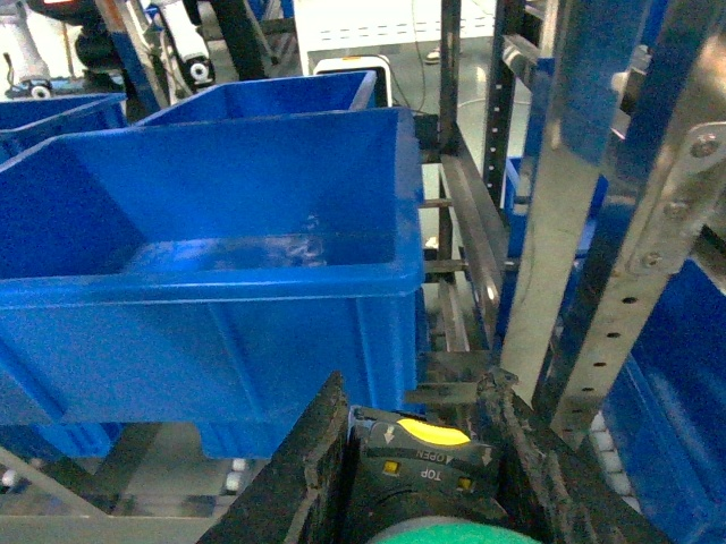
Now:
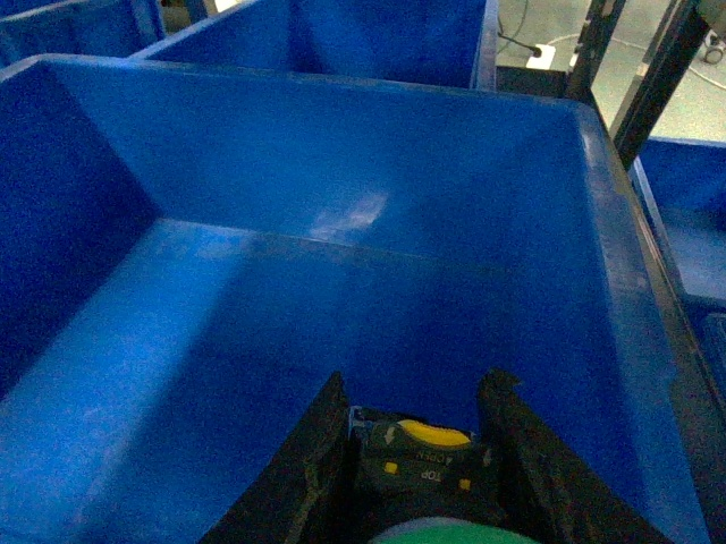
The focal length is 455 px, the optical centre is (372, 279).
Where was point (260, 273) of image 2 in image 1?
[223, 261]
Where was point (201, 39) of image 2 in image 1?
[161, 120]
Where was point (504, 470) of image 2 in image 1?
on the gripper
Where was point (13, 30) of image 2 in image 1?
[18, 136]
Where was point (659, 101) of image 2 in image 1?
[505, 123]
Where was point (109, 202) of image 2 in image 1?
[107, 233]
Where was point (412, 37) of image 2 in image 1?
[319, 107]
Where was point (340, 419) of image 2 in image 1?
on the gripper
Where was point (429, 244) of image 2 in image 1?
[338, 221]
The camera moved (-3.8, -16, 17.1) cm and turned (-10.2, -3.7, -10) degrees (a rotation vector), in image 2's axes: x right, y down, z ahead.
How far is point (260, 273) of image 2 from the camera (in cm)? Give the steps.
Same point in image 1: (223, 261)
Lens distortion: small
Corrected for the turn = (223, 261) rotated by (10.2, 3.7, 10) degrees = (264, 156)
Parallax in y = 156 - 273 = -117 px
Pixels from centre = 156 - 279 = -123 px
Depth = (focal length * move down - pixels from centre * move ahead) / parallax = (455 * (-16) - (-123) * 17.1) / (-117) = (-7280 - (-2103.3)) / (-117) = -5176.7 / (-117) = 44.2 cm
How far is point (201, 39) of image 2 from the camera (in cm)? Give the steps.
Same point in image 1: (161, 120)
Lens distortion: small
Corrected for the turn = (161, 120) rotated by (10.2, 3.7, 10) degrees = (218, -7)
Parallax in y = -7 - 39 = -46 px
Pixels from centre = -7 - 279 = -286 px
Depth = (focal length * move down - pixels from centre * move ahead) / parallax = (455 * (-16) - (-286) * 17.1) / (-46) = (-7280 - (-4890.6)) / (-46) = -2389.4 / (-46) = 51.9 cm
